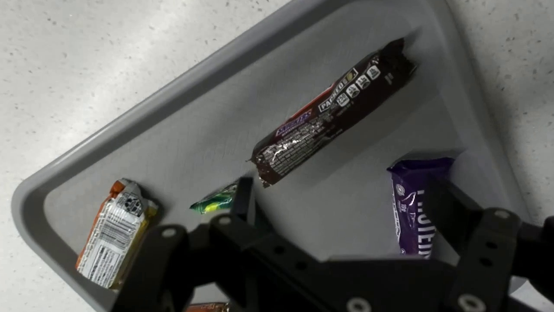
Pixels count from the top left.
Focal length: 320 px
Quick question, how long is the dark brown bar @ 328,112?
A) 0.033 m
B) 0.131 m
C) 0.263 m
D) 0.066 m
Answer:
B) 0.131 m
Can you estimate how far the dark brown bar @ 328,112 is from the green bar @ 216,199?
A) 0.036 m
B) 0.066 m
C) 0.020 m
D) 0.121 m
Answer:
D) 0.121 m
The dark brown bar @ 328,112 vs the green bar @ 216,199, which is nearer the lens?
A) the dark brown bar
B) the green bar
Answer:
A) the dark brown bar
